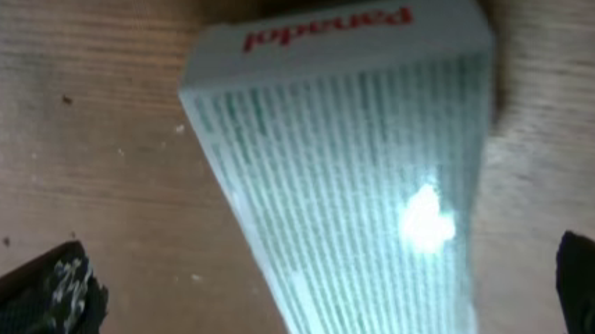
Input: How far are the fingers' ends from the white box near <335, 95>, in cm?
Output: 4.3 centimetres
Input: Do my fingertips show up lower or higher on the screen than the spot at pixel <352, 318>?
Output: higher
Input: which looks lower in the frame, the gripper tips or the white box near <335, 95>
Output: the gripper tips
